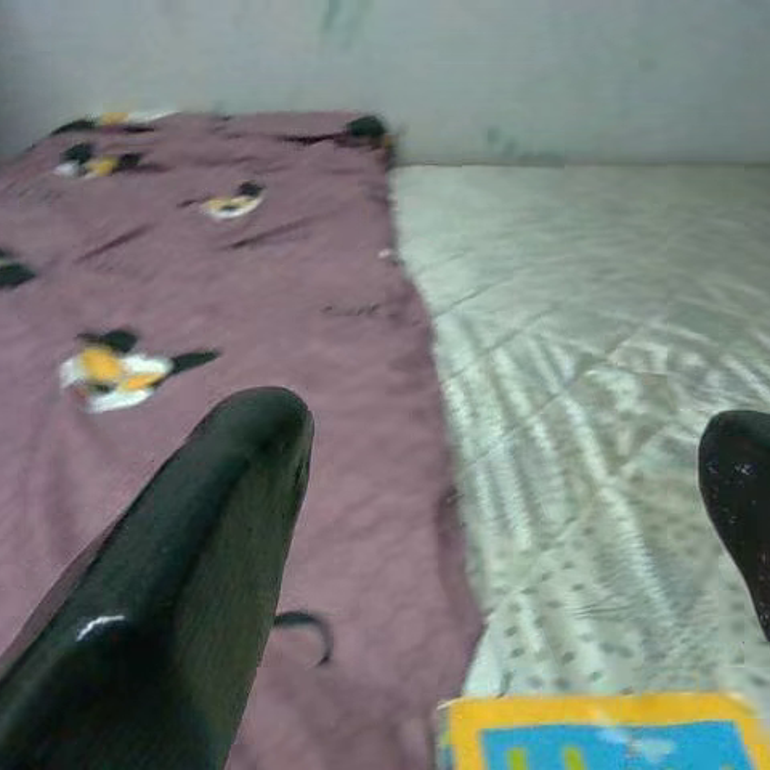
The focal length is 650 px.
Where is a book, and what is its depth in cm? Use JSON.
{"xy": [680, 730], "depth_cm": 32.2}
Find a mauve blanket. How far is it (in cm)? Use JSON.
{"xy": [289, 292], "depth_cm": 69.5}
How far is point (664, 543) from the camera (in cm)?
43.7
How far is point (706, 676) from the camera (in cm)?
35.5
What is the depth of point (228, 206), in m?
0.905
